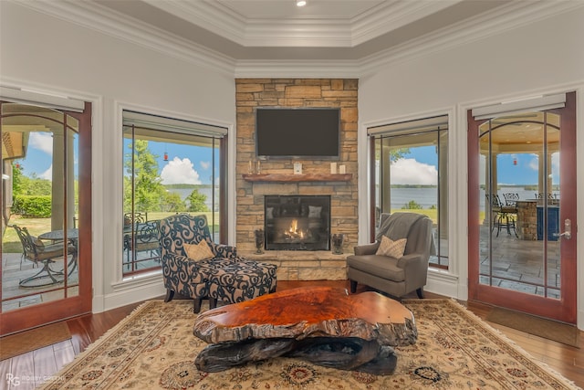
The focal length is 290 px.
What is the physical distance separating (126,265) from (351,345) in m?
3.07

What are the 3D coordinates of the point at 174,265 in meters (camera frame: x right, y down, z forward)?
(-1.35, 0.81, 3.32)

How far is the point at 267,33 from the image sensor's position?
3.95 m

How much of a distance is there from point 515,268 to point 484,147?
1471mm

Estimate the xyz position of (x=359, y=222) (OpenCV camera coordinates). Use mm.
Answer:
(1078, 440, 4625)

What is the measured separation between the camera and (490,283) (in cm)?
347

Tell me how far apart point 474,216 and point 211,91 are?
13.2ft

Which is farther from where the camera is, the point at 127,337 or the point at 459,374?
the point at 127,337

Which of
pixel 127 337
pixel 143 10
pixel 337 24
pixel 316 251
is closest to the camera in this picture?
pixel 127 337

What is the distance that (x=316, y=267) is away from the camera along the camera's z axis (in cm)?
430

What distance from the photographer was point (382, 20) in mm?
3674

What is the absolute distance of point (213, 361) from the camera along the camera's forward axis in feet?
7.06

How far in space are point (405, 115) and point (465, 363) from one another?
3082mm

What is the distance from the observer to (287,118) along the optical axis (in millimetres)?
4625

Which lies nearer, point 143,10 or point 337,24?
point 143,10

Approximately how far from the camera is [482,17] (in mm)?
3326

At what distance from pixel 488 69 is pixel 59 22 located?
188 inches

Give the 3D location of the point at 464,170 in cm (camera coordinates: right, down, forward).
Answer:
(218, -31, 362)

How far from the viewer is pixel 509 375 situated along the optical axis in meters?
2.08

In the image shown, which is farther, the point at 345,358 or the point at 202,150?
the point at 202,150

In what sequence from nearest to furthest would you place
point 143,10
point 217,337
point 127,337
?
1. point 217,337
2. point 127,337
3. point 143,10

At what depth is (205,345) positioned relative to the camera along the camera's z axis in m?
2.51

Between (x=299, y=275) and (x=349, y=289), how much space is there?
30.0 inches
